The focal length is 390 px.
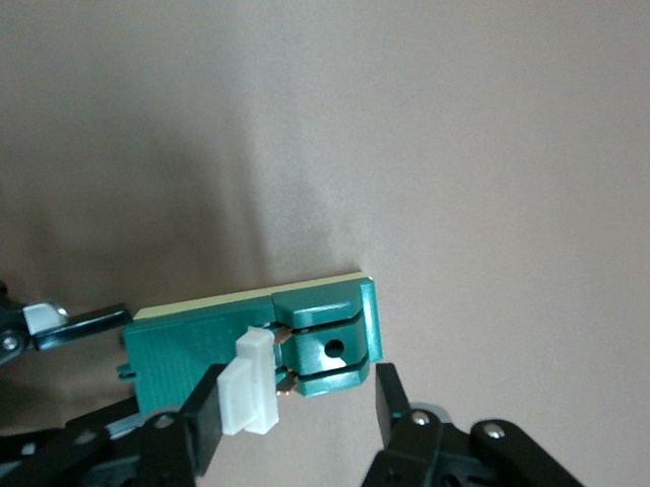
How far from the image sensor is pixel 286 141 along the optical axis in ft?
0.679

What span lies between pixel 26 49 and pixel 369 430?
265 millimetres

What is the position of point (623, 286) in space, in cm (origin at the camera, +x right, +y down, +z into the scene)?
(19.6, 2.8, 25.8)

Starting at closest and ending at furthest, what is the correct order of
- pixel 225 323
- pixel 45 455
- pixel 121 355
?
pixel 45 455, pixel 225 323, pixel 121 355

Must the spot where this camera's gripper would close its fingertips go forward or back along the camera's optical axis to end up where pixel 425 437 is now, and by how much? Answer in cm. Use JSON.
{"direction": "back", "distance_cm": 5.8}

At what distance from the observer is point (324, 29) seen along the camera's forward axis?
205 millimetres

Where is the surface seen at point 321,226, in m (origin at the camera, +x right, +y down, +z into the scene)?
(-0.003, -0.010, 0.215)

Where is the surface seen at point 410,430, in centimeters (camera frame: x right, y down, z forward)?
(2.3, 5.2, 10.9)

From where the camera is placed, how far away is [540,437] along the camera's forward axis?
0.842 feet

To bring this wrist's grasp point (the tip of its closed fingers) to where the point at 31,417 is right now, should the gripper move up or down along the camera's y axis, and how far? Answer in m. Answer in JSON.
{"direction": "down", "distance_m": 0.027}

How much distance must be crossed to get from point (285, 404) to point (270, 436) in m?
0.021

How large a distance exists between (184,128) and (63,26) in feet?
0.227

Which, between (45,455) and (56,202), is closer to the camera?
(45,455)

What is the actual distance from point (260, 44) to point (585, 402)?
0.300m

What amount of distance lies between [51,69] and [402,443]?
0.217 metres

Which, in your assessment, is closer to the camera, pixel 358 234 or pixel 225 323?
pixel 225 323

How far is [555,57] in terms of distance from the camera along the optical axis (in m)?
0.233

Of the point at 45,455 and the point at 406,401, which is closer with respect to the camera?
the point at 45,455

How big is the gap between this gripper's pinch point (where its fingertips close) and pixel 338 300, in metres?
0.040

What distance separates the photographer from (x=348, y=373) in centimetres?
17.7

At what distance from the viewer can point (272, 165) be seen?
20.7cm

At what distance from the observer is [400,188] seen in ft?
0.727

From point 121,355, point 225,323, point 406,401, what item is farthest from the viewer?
point 121,355

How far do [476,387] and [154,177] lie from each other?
0.730 ft

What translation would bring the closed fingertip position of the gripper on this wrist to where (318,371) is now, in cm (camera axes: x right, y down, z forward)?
(0.7, -0.4, 0.9)

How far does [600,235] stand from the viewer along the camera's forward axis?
0.250m

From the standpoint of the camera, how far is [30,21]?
0.180m
